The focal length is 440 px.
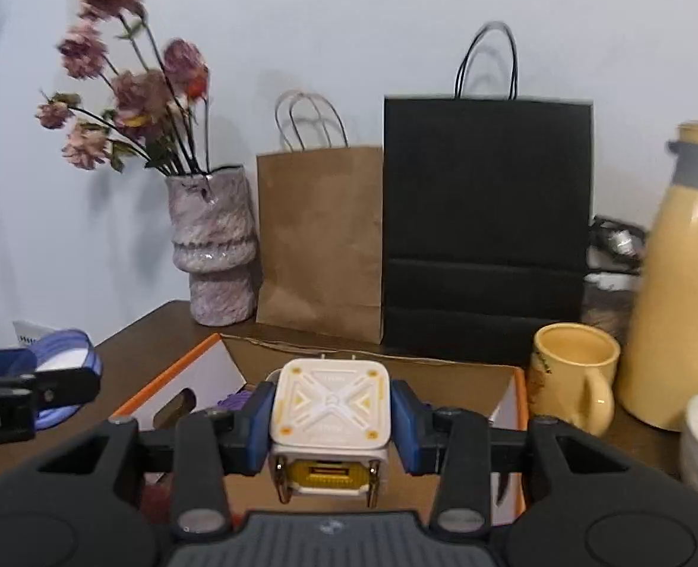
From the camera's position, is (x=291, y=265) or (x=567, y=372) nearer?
(x=567, y=372)

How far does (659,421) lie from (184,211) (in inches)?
26.36

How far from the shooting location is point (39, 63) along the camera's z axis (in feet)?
2.511

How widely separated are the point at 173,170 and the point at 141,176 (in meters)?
0.207

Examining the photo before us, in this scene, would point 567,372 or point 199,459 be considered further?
point 567,372

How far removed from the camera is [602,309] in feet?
1.593

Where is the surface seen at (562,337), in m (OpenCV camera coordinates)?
(0.244, 0.061, 0.460)

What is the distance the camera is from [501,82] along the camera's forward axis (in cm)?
53.8

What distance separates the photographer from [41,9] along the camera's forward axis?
71.5cm

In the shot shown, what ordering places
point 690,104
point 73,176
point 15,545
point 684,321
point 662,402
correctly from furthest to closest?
point 73,176
point 690,104
point 662,402
point 684,321
point 15,545

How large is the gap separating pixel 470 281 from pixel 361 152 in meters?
0.223

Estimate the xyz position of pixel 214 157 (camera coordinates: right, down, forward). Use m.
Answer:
(-0.227, -0.214, 0.708)

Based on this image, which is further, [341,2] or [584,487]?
[341,2]

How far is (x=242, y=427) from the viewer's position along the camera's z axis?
0.340 feet

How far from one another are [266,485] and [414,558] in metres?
0.341

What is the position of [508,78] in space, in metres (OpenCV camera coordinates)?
(0.220, -0.280, 0.532)

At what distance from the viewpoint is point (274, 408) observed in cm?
12.6

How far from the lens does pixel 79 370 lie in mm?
172

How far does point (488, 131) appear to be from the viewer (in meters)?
0.470

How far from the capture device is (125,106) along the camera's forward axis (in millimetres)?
482

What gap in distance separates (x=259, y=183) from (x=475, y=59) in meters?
0.373

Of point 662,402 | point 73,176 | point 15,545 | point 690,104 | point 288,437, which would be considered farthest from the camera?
point 73,176

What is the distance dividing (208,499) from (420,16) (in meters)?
0.641
